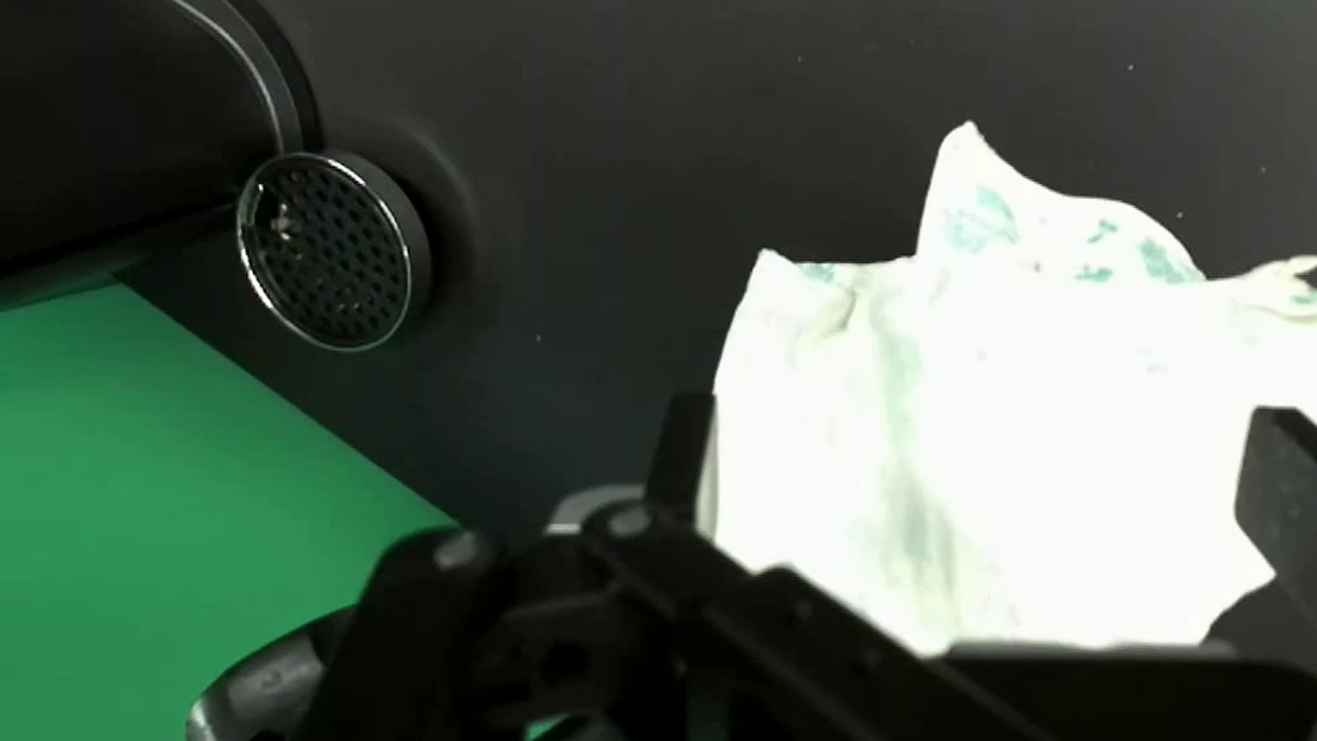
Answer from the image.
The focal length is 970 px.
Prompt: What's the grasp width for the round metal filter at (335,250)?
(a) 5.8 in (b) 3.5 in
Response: b

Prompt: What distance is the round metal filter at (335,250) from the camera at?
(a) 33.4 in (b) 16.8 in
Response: b

